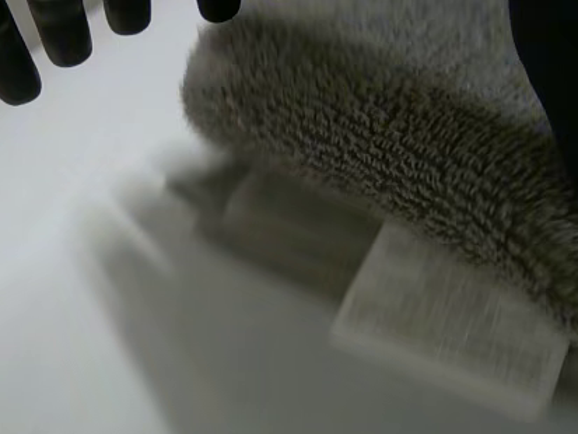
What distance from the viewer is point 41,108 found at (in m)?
0.390

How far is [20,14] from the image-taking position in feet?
1.829

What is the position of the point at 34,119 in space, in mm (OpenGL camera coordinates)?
(-182, 70, -377)

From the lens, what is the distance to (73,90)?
0.394 meters

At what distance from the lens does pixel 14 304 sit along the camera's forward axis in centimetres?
22.2

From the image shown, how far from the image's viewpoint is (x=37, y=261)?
23.7 cm

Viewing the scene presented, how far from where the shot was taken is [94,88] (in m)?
0.374

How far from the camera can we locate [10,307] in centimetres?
22.2

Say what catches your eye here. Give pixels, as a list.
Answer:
- white label [449, 324]
- towel [414, 153]

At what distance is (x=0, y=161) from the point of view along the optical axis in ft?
1.117

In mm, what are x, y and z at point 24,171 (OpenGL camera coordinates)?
(-157, 27, -311)
